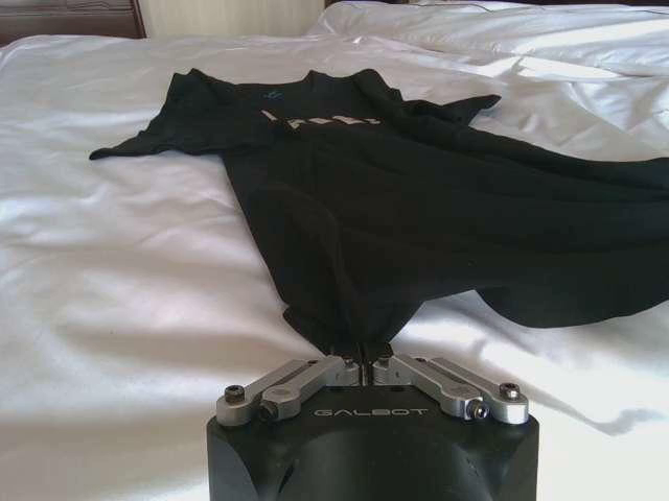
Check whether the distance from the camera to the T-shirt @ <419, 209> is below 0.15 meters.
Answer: no
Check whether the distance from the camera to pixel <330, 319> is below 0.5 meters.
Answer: yes
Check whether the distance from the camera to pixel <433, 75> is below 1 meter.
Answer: yes
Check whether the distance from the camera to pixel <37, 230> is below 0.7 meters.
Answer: yes
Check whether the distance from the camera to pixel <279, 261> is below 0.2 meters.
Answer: no
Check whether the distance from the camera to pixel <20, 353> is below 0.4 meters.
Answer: yes
